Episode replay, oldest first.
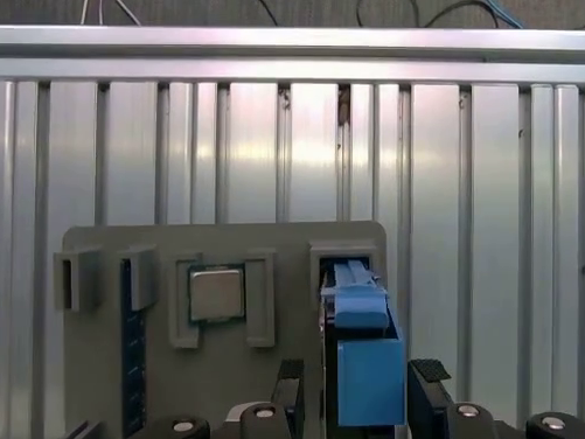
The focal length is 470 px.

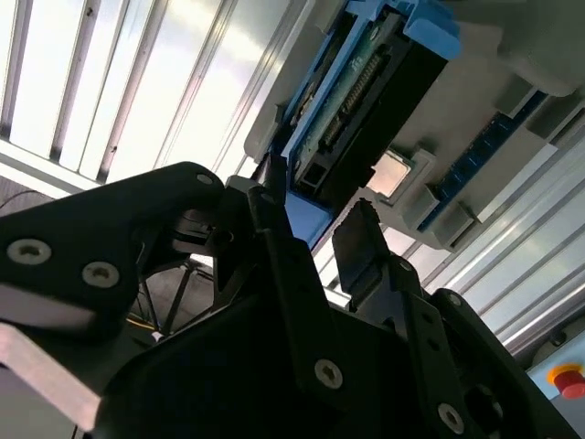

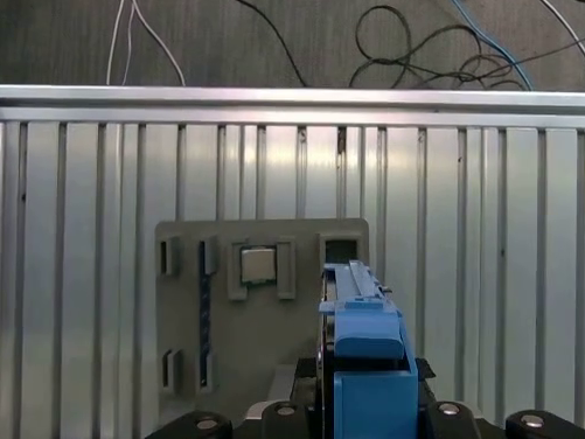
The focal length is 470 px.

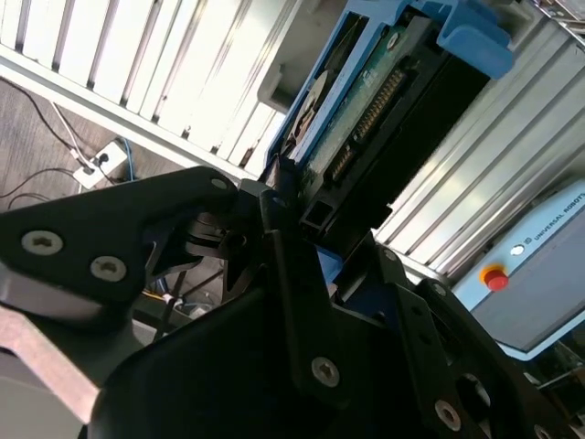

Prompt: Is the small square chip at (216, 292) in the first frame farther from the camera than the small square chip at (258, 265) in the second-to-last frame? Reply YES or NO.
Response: NO.

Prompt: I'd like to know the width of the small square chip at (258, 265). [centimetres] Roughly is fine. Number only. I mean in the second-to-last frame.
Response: 3

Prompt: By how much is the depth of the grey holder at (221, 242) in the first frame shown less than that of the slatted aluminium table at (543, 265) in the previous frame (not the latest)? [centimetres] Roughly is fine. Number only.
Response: 17

